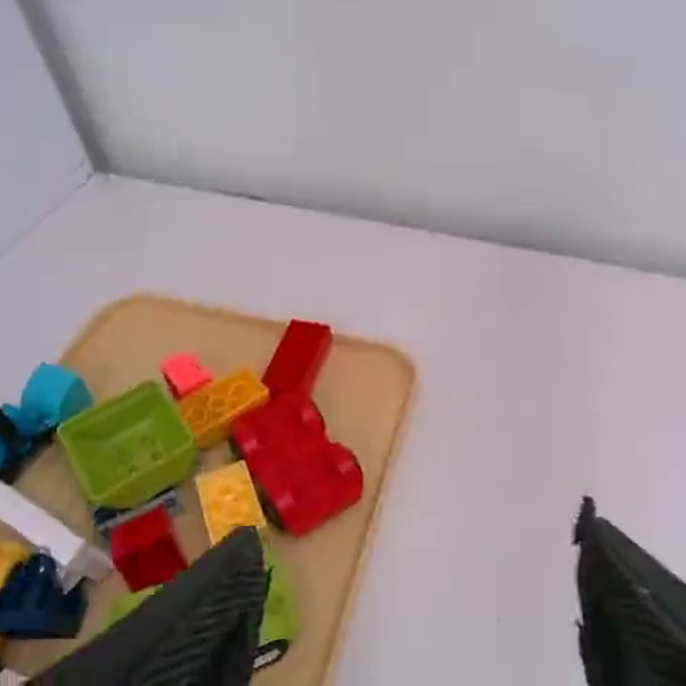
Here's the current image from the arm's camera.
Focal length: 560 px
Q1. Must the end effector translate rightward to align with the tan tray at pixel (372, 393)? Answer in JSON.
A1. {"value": false}

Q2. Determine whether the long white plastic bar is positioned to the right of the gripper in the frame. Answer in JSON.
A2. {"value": false}

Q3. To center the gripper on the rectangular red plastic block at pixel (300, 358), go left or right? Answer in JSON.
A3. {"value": "left"}

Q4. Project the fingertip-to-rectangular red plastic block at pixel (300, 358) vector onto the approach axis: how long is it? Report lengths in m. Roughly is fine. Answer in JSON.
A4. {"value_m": 0.30}

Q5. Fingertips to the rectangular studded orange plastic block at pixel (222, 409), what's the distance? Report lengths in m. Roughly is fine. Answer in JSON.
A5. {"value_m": 0.32}

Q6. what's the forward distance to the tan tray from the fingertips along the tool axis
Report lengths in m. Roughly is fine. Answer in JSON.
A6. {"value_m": 0.30}

